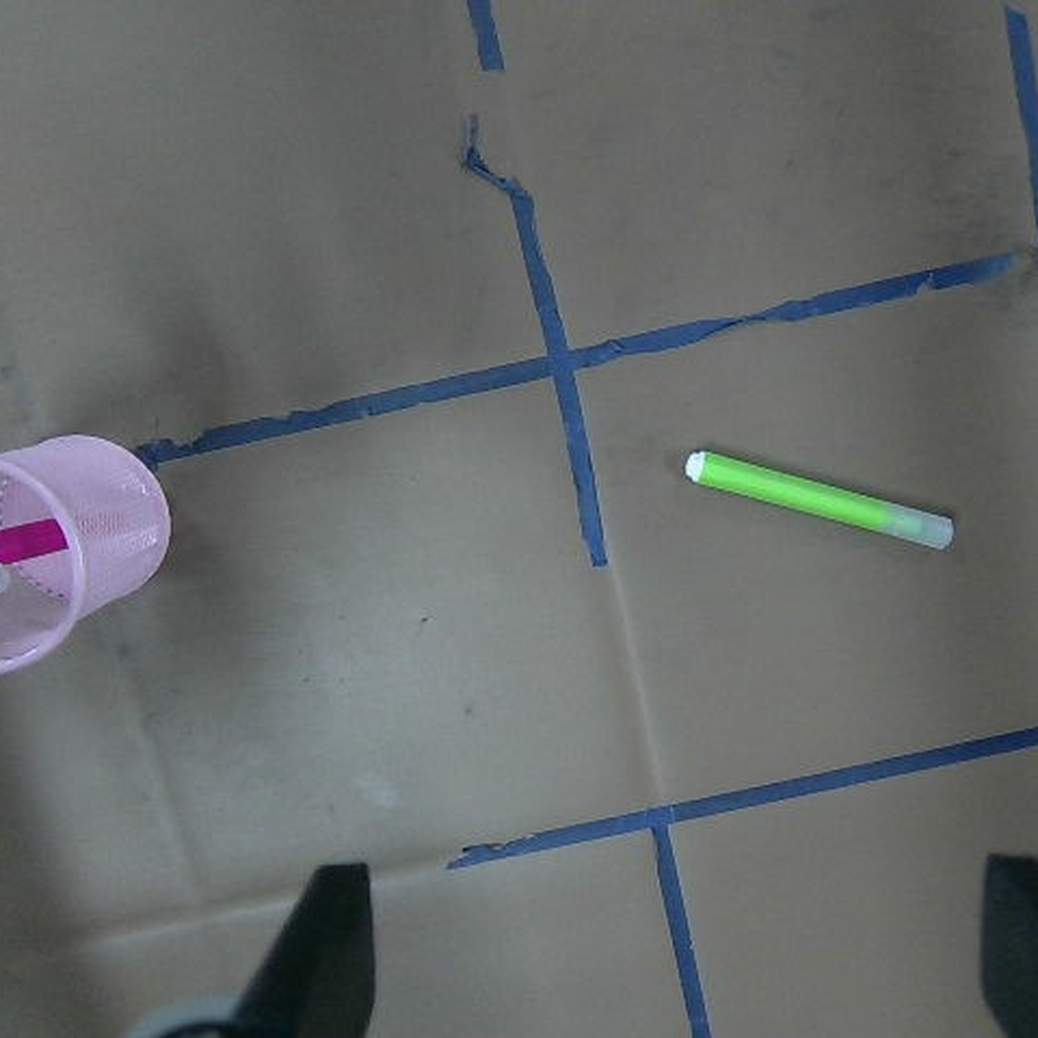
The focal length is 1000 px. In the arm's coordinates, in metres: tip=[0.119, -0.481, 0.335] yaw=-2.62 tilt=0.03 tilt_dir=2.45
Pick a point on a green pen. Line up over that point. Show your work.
Green pen: at (710, 470)
Spot straight below the gripper: (615, 552)
Error right in the image: about 0.046 m
Error up in the image: about 0.040 m
Image right, in the arm's axes = (cos(yaw), sin(yaw)) = (cos(-2.62), sin(-2.62)) = (-0.867, -0.498)
Image up, in the arm's axes = (-sin(yaw), cos(yaw)) = (0.498, -0.867)
Move = error right * image right + error up * image up = 0.046 * (-0.867, -0.498) + 0.040 * (0.498, -0.867) = (-0.020, -0.058) m
Goal = tip + move = (0.119, -0.481) + (-0.020, -0.058) = (0.099, -0.539) m
Distance to move = sqrt((-0.020)^2 + (-0.058)^2) = 0.061 m
Already lined up (within 0.02 m)? 0.061 >= 0.02, so no
